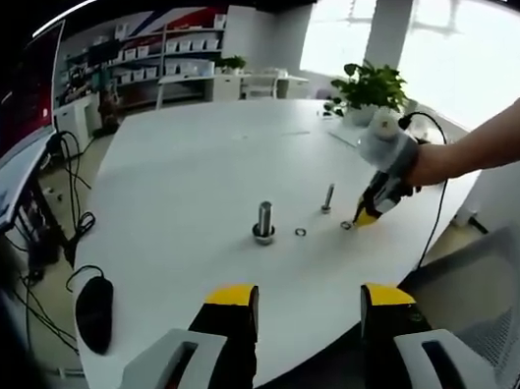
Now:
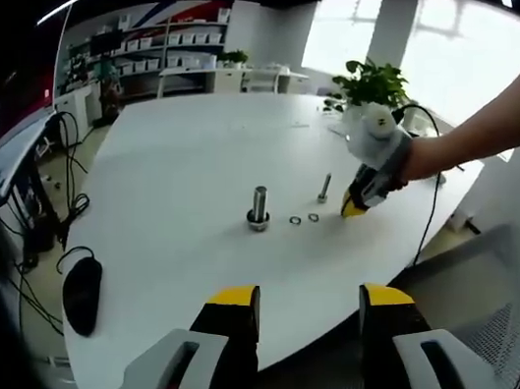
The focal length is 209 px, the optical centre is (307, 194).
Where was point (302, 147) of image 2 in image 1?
[304, 156]
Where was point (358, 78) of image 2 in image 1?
[356, 80]
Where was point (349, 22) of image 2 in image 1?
[345, 23]
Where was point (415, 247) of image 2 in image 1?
[419, 251]
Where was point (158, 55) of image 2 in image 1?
[156, 63]
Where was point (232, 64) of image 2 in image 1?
[230, 70]
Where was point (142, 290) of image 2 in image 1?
[153, 307]
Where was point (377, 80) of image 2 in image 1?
[376, 82]
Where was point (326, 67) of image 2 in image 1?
[324, 69]
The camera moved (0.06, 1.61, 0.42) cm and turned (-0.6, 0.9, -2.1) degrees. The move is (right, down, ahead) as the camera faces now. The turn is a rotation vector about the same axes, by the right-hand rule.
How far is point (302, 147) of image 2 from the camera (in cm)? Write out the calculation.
In image 1: (304, 156)
Lens distortion: small
Corrected for the turn = (304, 156) rotated by (0.6, -0.9, 2.1) degrees = (302, 154)
Parallax in y = 154 - 147 = 7 px, too small to triangulate
Depth by eye ≈ 58.1 cm
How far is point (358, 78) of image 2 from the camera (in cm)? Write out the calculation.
In image 1: (356, 80)
Lens distortion: too large to triangulate
Depth by eye ≈ 100.7 cm
